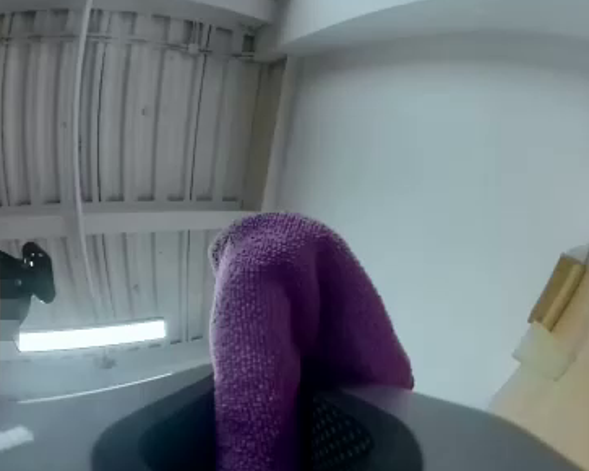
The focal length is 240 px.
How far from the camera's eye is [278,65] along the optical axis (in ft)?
5.042

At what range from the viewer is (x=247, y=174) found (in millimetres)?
1948

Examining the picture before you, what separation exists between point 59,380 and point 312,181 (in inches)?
110.08

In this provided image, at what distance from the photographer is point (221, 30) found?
1402mm

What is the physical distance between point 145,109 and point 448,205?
5.970 ft

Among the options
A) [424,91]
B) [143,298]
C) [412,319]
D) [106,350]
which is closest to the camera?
[424,91]

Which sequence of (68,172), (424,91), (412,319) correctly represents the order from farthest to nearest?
(68,172), (412,319), (424,91)

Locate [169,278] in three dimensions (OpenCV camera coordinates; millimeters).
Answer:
(-1097, 381, 1972)

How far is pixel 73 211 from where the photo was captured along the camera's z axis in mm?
1191

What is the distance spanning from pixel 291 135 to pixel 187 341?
7.472 feet

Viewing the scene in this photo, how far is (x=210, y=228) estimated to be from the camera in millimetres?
1718

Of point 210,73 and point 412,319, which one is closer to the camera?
point 412,319

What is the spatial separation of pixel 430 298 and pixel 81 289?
7.801ft

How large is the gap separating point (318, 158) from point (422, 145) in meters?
0.638

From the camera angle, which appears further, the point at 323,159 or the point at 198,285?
the point at 198,285

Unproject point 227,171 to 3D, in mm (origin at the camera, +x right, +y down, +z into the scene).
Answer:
(-527, -520, 1891)

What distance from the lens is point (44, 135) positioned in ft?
3.416

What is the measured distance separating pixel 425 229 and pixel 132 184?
1.819 m

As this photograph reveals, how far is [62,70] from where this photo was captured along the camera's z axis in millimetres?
955

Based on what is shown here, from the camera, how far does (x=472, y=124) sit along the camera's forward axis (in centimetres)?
76.8

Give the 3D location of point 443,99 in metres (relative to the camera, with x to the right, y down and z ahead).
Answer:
(0.595, -0.527, 0.837)

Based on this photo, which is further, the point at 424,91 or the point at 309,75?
the point at 309,75

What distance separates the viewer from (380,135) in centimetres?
109.6
